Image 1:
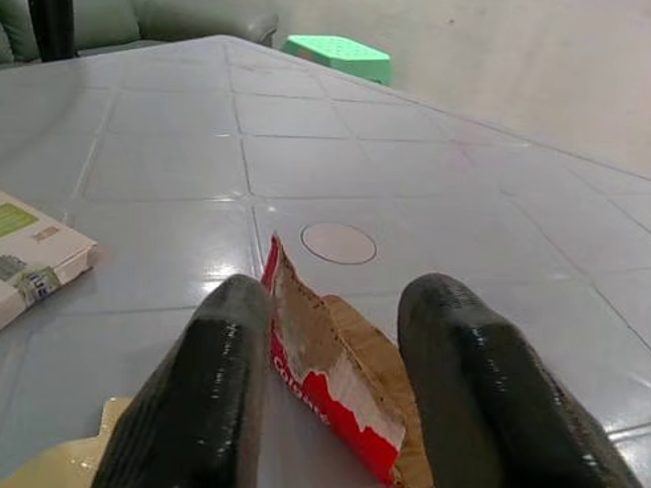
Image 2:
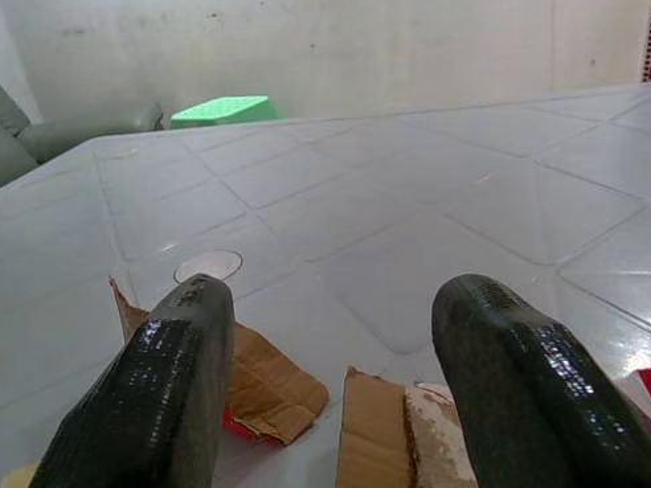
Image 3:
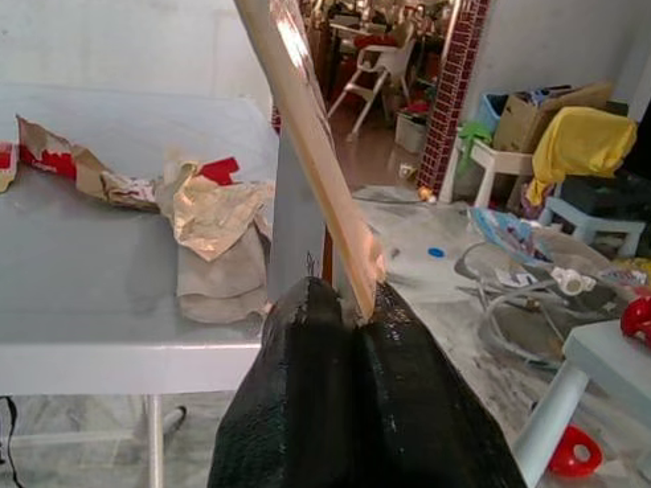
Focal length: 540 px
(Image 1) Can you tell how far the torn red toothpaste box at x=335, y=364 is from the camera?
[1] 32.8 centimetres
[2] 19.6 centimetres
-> 2
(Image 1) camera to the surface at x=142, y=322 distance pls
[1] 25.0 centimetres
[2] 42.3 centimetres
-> 1
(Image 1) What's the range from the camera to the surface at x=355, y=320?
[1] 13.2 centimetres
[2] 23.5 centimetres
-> 2
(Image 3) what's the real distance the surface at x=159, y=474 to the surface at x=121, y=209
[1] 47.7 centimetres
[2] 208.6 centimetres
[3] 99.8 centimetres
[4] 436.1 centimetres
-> 1
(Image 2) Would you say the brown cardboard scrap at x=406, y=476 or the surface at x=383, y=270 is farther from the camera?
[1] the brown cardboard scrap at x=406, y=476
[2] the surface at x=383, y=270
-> 2
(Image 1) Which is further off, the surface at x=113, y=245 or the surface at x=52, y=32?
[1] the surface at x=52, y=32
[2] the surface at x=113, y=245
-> 1
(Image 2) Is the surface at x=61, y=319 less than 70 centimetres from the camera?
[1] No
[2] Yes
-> 2
